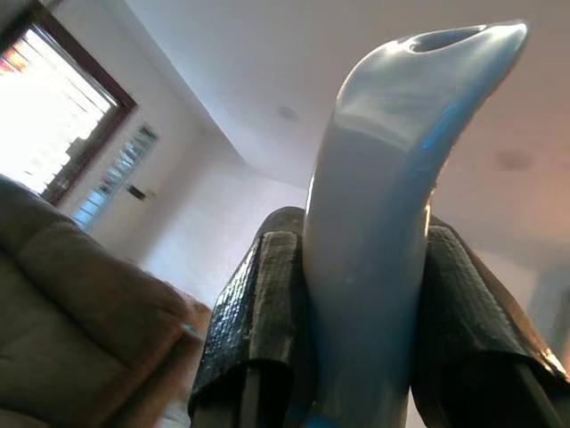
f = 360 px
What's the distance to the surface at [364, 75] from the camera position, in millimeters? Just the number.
70

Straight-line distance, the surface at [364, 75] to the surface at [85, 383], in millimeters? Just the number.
946

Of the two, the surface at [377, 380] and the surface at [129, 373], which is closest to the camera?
surface at [377, 380]

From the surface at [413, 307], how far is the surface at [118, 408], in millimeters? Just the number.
954

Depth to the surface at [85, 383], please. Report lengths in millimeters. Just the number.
791

